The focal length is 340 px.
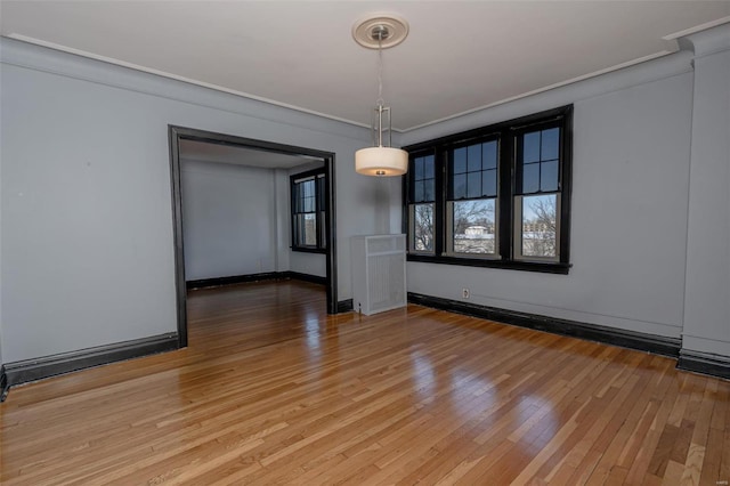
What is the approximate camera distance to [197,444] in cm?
197

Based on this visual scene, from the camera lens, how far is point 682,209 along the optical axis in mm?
3027

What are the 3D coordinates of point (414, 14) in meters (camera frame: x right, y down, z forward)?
(0.34, -1.55, 2.31)

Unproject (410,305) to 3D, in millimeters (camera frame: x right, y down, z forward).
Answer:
(701, 967, 5328)

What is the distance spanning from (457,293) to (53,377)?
4.40m

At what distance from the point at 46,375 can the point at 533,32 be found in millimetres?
4761

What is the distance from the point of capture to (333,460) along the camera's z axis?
6.01 feet

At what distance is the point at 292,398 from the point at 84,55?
129 inches

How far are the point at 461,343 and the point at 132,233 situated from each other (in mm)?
3431

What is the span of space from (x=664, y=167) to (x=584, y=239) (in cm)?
92

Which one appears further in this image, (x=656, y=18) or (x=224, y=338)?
(x=224, y=338)

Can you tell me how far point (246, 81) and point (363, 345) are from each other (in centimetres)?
291

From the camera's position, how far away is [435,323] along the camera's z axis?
4.32 m

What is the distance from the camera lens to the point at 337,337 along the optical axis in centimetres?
386

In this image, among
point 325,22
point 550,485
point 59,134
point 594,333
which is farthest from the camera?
point 594,333

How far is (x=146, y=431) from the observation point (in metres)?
2.10

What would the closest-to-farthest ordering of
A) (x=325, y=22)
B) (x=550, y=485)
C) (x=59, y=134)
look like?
(x=550, y=485) → (x=325, y=22) → (x=59, y=134)

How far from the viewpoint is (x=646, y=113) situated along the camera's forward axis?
3.20 meters

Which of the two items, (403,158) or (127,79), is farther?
(127,79)

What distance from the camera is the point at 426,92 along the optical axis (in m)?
3.74

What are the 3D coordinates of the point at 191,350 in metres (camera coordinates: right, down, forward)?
(-1.77, 1.10, 3.48)

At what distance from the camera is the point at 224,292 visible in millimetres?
6512
